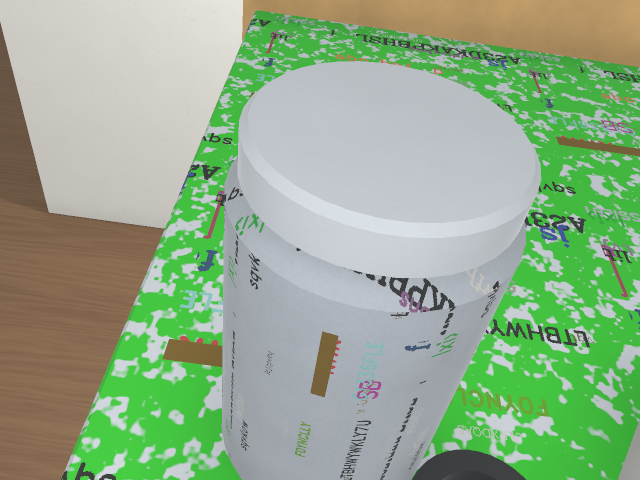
The camera is separated from the jar at (362, 264) by 11.5 centimetres.
Pixel (229, 382) lies at roughly 17.4 centimetres from the camera.
The vector from pixel (471, 291) to pixel (121, 240) has a length of 149.7 centimetres.
From where the picture was taken, pixel (121, 240) is about 151.7 centimetres away.
Pixel (471, 291) is at a depth of 12.4 centimetres.
